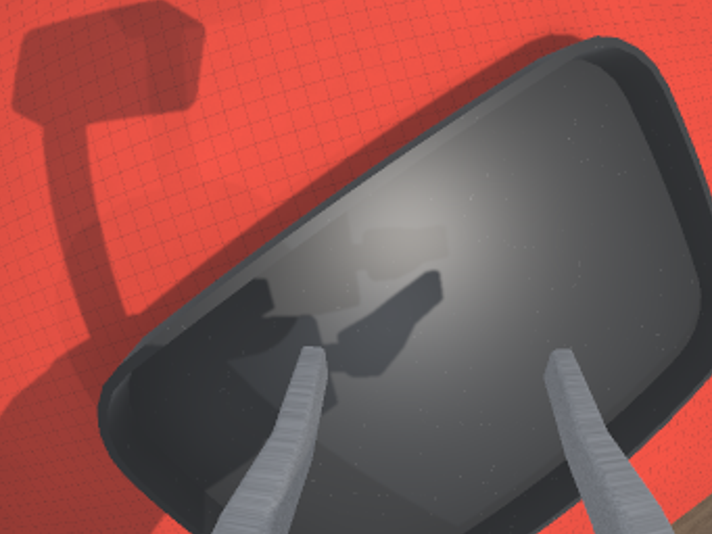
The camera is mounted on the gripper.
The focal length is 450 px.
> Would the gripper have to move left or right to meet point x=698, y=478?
Right.
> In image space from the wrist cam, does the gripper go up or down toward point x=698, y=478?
Down.
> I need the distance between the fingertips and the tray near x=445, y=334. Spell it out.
Seven centimetres.
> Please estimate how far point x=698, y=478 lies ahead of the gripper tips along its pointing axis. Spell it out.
Five centimetres.
